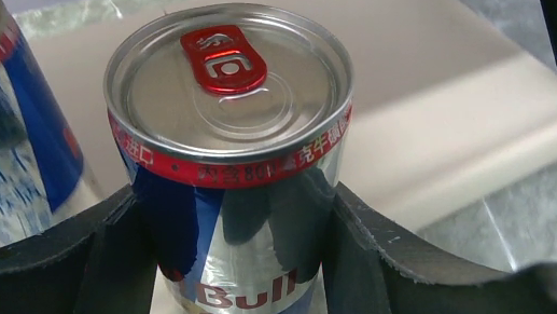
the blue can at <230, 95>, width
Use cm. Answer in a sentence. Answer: The real width of the blue can at <230, 95> is roughly 4.9 cm.
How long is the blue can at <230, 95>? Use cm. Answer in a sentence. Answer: Measured end to end, the blue can at <230, 95> is approximately 8.8 cm.
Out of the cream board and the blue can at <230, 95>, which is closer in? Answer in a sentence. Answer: Measured from the camera, the closer of the cream board and the blue can at <230, 95> is the blue can.
